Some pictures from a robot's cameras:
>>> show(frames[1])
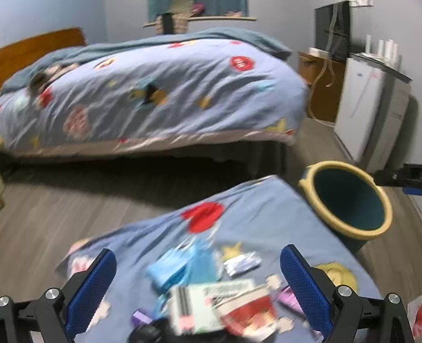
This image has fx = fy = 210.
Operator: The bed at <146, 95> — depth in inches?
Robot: 24.7 in
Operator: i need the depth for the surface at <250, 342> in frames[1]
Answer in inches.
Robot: 7.8 in
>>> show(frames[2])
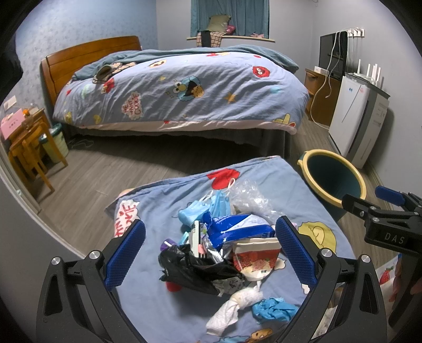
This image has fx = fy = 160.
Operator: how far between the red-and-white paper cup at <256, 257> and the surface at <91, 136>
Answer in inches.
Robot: 62.7 in
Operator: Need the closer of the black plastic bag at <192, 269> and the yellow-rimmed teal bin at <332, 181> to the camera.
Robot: the black plastic bag
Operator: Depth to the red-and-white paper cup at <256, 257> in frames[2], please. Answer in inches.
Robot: 9.8 in
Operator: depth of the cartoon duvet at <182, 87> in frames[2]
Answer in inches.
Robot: 25.4 in
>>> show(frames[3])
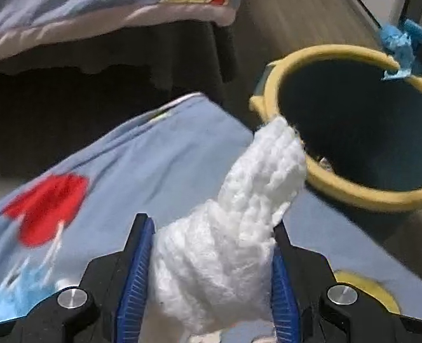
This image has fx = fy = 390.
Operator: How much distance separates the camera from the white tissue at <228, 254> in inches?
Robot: 4.1 in
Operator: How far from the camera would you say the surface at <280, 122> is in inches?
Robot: 5.3 in
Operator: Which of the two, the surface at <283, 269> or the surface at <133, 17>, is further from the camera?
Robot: the surface at <133, 17>
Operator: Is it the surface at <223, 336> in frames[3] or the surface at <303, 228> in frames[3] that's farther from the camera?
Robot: the surface at <303, 228> in frames[3]
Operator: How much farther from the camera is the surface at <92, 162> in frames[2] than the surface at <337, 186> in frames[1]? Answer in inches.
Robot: 14.3 in
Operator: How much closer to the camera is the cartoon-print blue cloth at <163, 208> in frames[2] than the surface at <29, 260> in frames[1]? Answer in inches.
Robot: 5.3 in
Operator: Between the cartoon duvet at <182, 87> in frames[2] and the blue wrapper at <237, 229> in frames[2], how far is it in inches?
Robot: 25.4 in
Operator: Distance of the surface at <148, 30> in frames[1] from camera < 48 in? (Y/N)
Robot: N
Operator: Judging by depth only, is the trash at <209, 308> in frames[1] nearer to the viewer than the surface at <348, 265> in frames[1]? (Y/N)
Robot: Y
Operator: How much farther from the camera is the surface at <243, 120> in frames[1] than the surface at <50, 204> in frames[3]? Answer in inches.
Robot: 6.6 in
